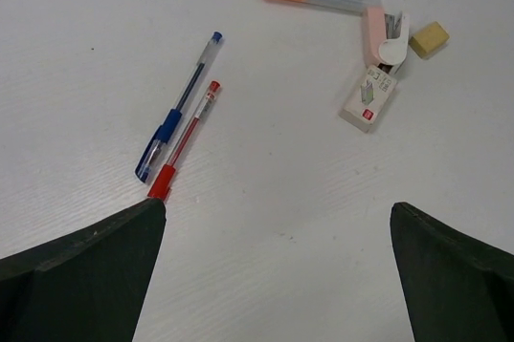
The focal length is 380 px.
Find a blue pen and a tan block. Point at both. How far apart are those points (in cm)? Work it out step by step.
Blue pen: at (164, 133), depth ≈ 30.4 cm
Tan block: at (425, 42), depth ≈ 35.3 cm
Offset in the image plane ≈ 24.8 cm
Depth offset = 35.3 - 30.4 = 4.9 cm
Straight-line distance = sqrt(offset in the image plane^2 + depth offset^2) = sqrt(24.8^2 + 4.9^2) = 25.3 cm
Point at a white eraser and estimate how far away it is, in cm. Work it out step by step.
Pixel: (372, 92)
Edges: (353, 89), (383, 107)
Size in the image = sqrt((383 - 353)^2 + (107 - 89)^2) = 35 px
Actual size ≈ 3.1 cm
Depth = focal length * actual size / size in the image = 380 * 3.1 / 35 = 33.7 cm
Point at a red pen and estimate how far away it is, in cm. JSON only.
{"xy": [160, 190], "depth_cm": 29.3}
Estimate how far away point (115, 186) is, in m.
0.296
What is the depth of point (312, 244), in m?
0.302
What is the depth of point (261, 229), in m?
0.300
